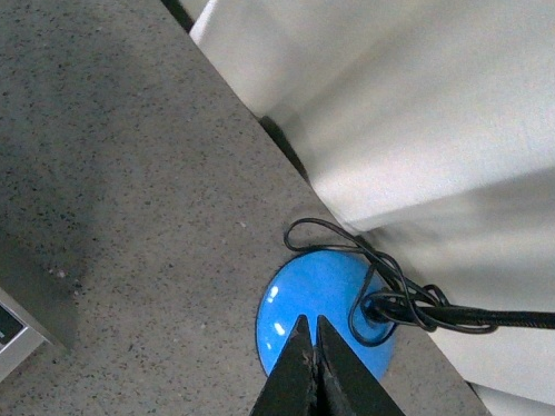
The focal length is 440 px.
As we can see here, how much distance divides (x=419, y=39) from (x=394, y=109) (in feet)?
0.18

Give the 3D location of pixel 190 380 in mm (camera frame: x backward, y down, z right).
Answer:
(-333, 133, -67)

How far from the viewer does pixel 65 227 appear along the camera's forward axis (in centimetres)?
31.3

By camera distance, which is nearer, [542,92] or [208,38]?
[542,92]

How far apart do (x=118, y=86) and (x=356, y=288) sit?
0.836ft

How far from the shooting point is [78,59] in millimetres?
337

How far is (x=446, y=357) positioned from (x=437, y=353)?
0.01 metres

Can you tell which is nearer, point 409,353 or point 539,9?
point 539,9

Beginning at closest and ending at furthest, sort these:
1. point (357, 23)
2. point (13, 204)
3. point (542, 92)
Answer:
point (542, 92) → point (357, 23) → point (13, 204)

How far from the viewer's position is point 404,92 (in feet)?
1.01

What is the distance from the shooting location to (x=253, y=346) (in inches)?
14.19

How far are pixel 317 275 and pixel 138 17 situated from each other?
26.0 centimetres

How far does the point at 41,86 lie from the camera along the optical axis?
322 millimetres

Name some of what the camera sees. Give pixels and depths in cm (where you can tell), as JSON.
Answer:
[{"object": "black cable", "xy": [397, 301]}, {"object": "blue disc", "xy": [325, 283], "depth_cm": 37.3}]

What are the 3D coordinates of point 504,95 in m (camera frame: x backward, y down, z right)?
(-0.232, -0.058, 0.116)

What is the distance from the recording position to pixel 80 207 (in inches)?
12.58

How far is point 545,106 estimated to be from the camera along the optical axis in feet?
0.69

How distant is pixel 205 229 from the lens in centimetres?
35.9
